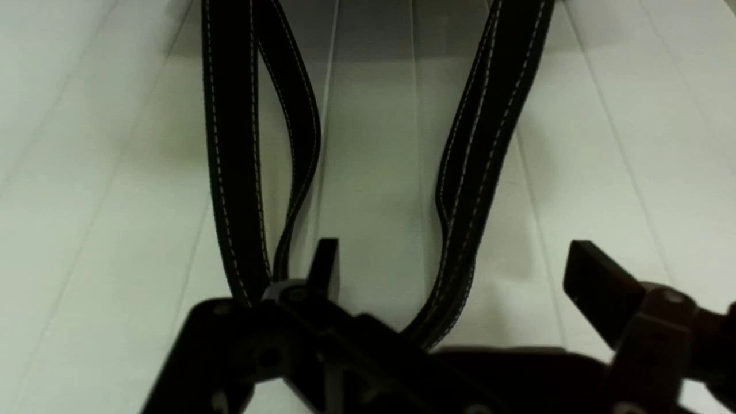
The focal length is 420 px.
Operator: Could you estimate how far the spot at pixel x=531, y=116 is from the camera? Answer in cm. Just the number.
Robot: 37.5
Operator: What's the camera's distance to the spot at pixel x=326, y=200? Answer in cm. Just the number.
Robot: 32.6
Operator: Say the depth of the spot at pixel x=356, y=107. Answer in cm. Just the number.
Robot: 38.2
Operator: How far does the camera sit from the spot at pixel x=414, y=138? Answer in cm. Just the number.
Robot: 35.9
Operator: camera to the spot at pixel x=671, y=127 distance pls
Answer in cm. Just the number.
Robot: 36.4
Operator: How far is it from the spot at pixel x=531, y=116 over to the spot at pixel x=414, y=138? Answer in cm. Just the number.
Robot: 10.9
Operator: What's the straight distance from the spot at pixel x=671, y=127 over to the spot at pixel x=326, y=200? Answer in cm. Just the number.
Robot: 30.2
